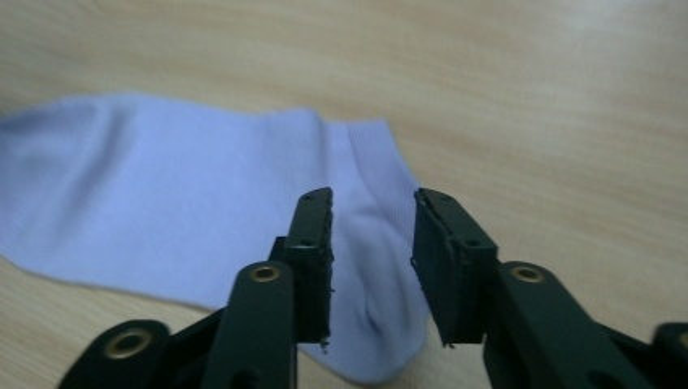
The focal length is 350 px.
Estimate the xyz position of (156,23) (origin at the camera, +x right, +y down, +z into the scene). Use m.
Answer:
(-0.098, -0.090, 0.184)

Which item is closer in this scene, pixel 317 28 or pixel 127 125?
pixel 127 125

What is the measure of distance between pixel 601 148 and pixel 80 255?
0.21m

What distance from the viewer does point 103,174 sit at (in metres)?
0.14

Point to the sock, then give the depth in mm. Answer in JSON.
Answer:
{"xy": [163, 195], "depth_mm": 133}

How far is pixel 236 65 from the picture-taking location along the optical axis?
170 millimetres

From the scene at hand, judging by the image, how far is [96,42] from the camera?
0.17 m

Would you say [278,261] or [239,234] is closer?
[278,261]

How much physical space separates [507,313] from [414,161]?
92 mm

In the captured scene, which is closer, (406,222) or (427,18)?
(406,222)

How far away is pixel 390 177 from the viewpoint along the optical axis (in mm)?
138

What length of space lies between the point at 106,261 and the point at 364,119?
0.11m

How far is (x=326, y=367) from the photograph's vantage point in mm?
107

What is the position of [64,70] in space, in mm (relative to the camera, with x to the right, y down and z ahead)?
(-132, -59, 166)

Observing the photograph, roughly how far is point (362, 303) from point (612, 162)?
12.3 centimetres

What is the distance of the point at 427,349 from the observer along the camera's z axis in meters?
0.11

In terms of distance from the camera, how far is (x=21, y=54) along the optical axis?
6.69 inches

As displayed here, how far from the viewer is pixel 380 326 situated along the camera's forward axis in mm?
111
